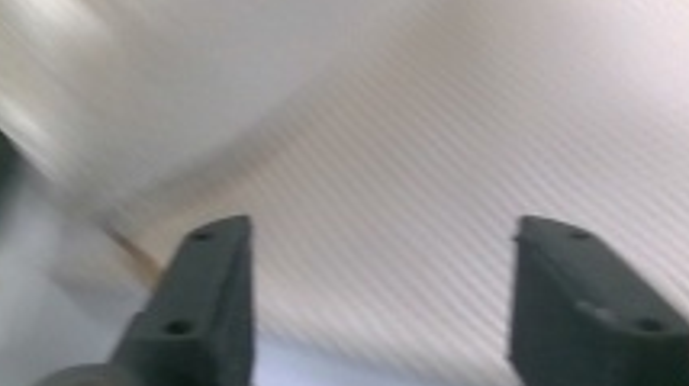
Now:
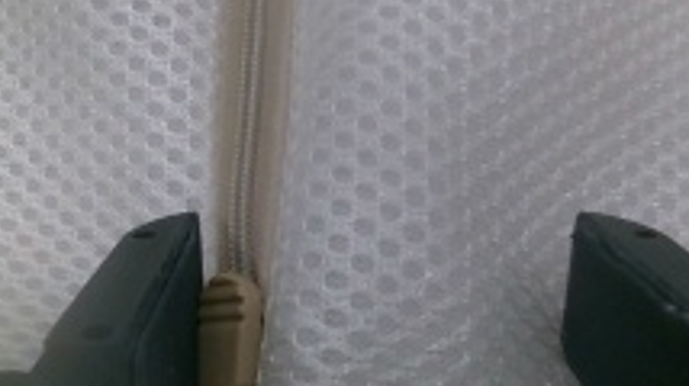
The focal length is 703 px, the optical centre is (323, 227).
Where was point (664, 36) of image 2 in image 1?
[418, 244]
